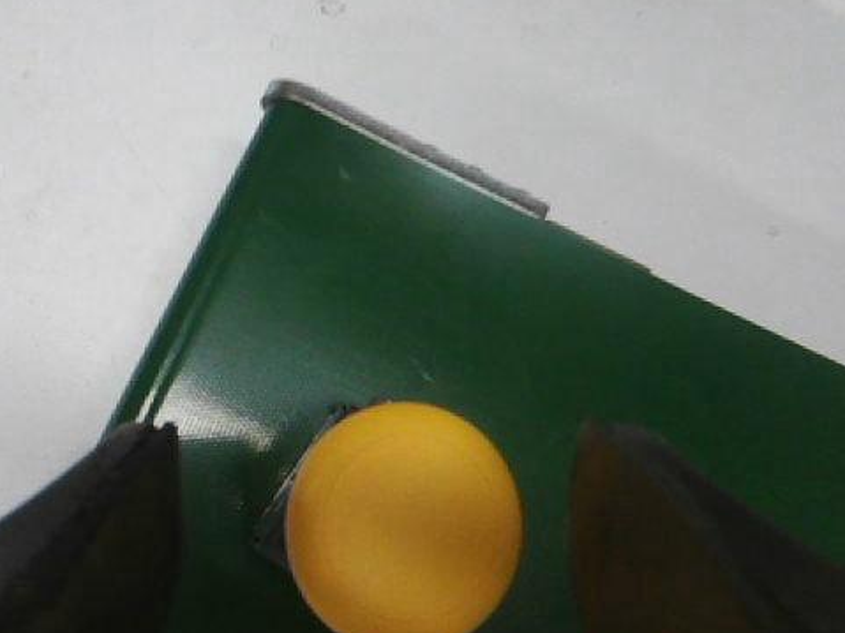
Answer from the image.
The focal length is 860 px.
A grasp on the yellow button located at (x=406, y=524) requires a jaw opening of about 3.8 cm.
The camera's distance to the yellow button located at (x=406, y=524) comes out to 12.9 cm.
